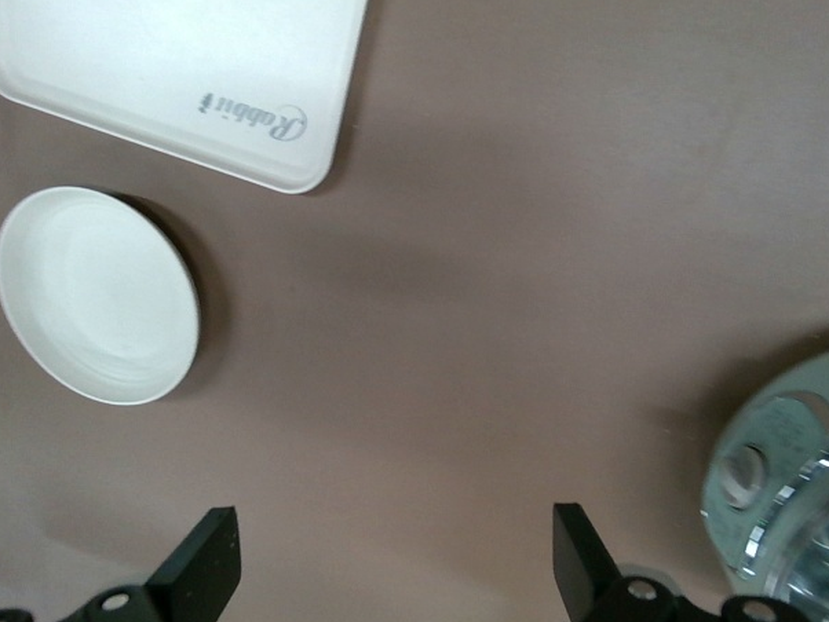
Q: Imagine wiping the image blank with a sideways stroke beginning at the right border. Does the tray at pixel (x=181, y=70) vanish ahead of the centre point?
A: no
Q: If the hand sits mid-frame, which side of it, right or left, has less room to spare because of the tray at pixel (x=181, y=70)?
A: left
